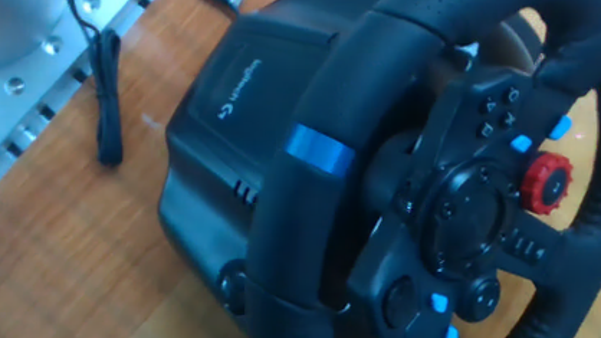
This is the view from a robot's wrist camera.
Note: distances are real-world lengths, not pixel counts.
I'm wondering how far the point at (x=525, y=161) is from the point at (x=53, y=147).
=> about 36.7 cm
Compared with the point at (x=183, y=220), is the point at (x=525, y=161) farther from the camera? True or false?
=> false
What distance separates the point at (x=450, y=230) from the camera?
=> about 33.3 cm
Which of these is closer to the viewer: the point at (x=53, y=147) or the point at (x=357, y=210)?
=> the point at (x=357, y=210)
